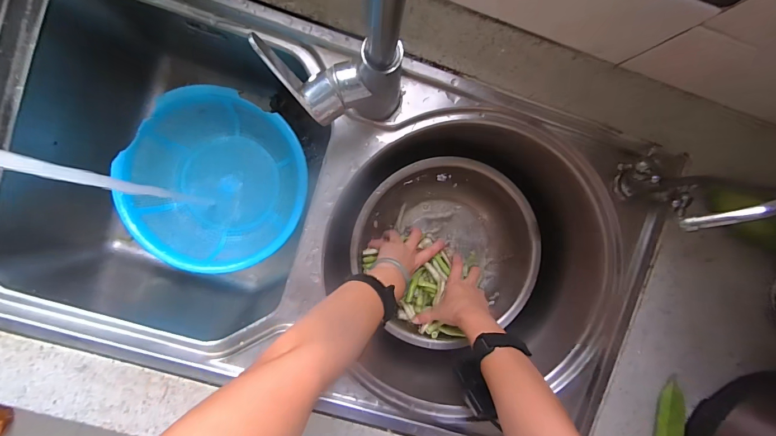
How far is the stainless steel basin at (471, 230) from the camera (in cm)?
57.8
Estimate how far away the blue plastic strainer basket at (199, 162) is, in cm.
55.2
